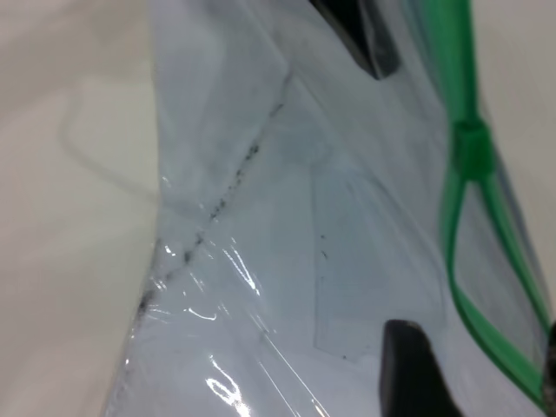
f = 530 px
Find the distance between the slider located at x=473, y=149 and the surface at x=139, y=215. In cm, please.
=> 20.5 cm
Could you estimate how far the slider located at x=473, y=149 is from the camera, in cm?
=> 31.0 cm
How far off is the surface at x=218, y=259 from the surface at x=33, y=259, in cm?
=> 11.6 cm
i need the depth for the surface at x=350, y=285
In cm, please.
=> 30.2 cm
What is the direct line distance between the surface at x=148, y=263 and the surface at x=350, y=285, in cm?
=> 12.3 cm
